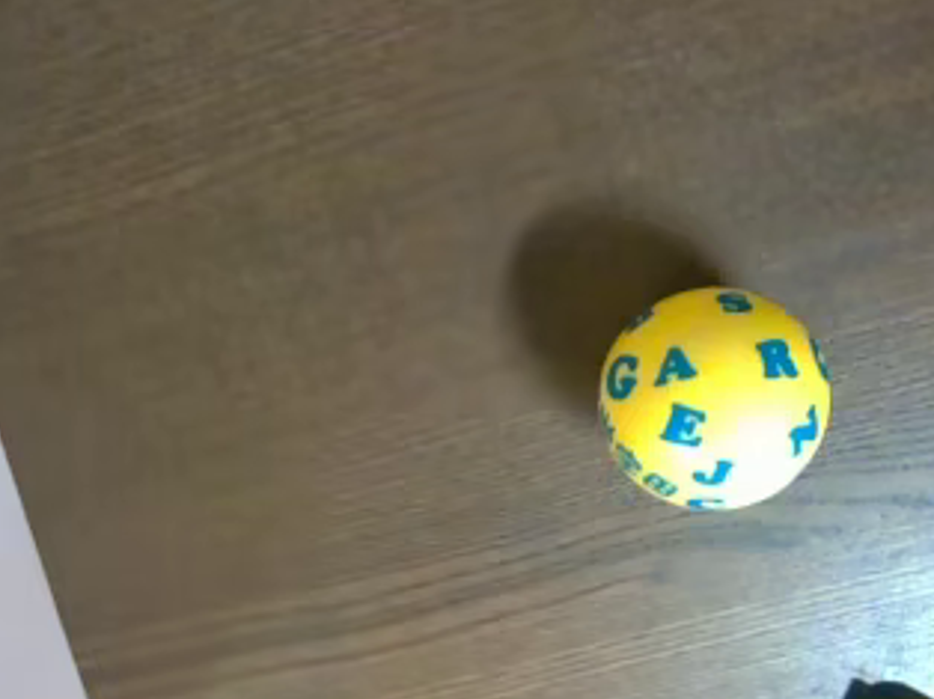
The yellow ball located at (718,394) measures 6.1 cm across.
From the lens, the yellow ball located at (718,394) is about 26.1 cm away.
